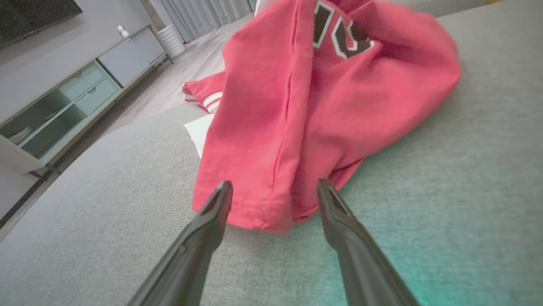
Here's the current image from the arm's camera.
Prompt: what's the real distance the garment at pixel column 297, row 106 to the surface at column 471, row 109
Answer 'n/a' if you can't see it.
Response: That's roughly 11.2 centimetres.

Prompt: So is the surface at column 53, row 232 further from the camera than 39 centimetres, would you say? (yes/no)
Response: no

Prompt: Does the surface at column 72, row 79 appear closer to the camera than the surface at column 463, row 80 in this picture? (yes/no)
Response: no

